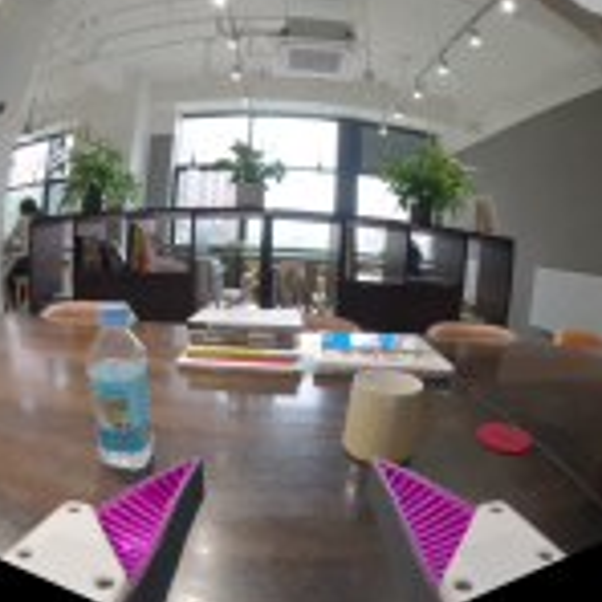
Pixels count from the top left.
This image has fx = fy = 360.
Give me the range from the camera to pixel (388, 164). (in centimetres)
It's about 199.2 centimetres away.
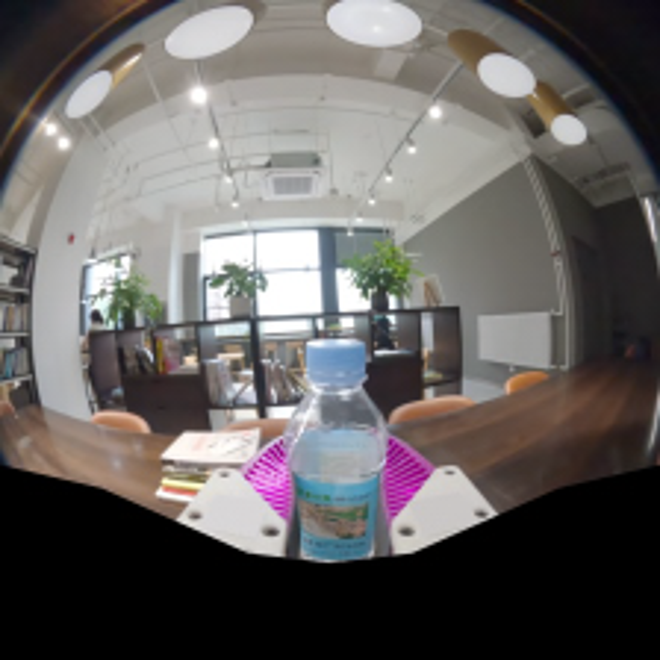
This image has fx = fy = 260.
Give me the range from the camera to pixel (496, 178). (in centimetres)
It's about 282.0 centimetres away.
